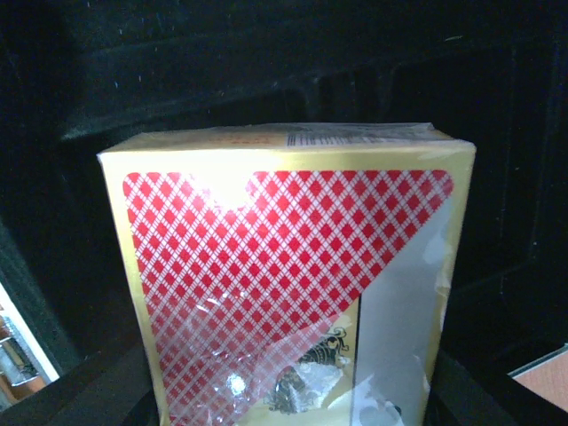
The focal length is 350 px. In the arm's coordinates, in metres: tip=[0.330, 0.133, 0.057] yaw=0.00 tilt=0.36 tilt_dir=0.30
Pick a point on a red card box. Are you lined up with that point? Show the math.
Red card box: at (293, 284)
Going straight down, the gripper lands at: (288, 335)
Error right in the image ~ -0.007 m
Error up in the image ~ 0.030 m
Image right, in the arm's axes = (cos(yaw), sin(yaw)) = (cos(0.00), sin(0.00)) = (1.000, 0.000)
Image up, in the arm's axes = (-sin(yaw), cos(yaw)) = (0.000, 1.000)
Move = error right * image right + error up * image up = -0.007 * (1.000, 0.000) + 0.030 * (0.000, 1.000) = (-0.007, 0.030) m
Target = tip + move = (0.330, 0.133) + (-0.007, 0.030) = (0.323, 0.163) m
Distance to move = sqrt((-0.007)**2 + 0.030**2) = 0.031 m
Lined up (within 0.02 m)? 0.031 >= 0.02, so no
